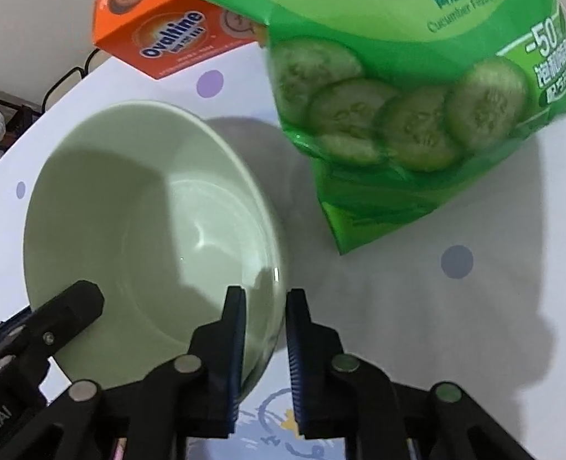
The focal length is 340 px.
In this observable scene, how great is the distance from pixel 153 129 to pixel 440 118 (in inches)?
4.04

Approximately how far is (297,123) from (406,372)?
119 mm

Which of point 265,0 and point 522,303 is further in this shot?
point 522,303

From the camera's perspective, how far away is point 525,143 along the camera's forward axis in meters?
0.124

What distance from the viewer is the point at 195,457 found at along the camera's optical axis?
0.172 meters

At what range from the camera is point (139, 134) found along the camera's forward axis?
4.95 inches

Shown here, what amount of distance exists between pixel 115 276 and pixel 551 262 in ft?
0.685

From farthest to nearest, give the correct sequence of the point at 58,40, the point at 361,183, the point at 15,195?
the point at 58,40 > the point at 15,195 > the point at 361,183

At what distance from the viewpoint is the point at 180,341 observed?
6.00 inches

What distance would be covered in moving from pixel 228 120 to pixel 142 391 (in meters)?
0.136

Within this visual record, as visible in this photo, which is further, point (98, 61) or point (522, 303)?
point (98, 61)

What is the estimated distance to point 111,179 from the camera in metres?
0.139

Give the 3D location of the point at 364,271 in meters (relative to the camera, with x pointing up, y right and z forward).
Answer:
(-0.018, 0.036, 0.147)

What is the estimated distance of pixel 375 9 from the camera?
0.215 ft

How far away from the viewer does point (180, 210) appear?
152mm

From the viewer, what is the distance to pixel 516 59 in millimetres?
70

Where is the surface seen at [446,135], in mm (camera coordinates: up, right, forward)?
(27, 48, 89)

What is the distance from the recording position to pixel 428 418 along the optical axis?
0.214 ft

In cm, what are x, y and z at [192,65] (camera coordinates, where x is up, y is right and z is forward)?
(9.3, -5.1, 17.2)

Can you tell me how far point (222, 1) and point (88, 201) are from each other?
0.109 m

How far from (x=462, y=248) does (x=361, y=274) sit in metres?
0.047

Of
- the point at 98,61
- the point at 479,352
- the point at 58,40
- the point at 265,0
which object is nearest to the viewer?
the point at 265,0

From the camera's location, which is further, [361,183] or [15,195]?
[15,195]
